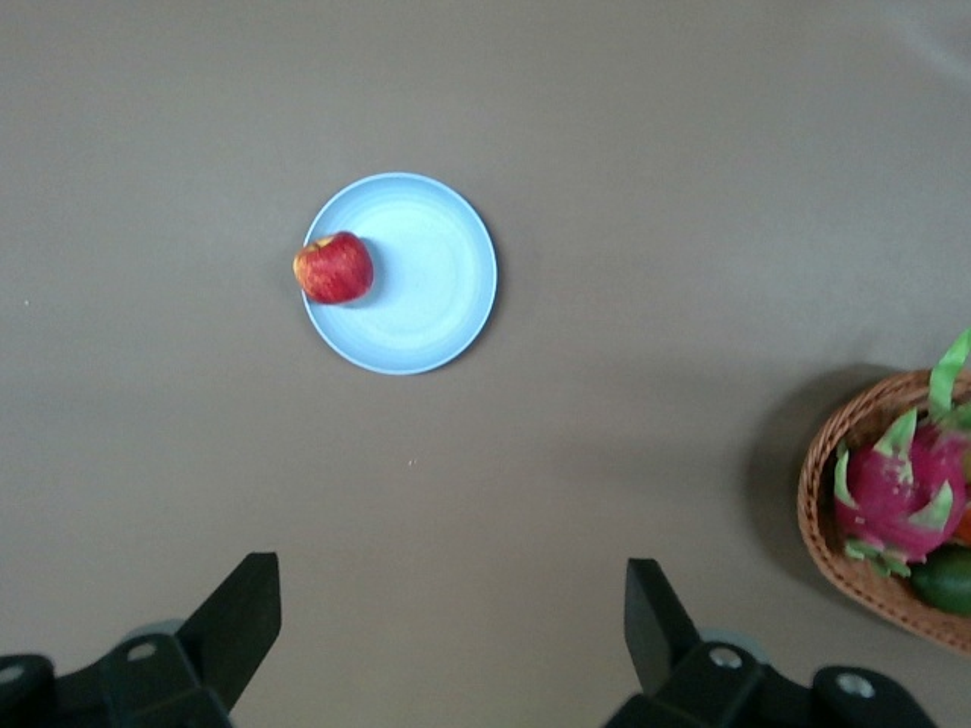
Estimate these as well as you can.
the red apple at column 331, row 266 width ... 2.7 inches
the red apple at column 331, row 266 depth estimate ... 21.5 inches
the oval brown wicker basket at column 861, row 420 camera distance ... 22.7 inches
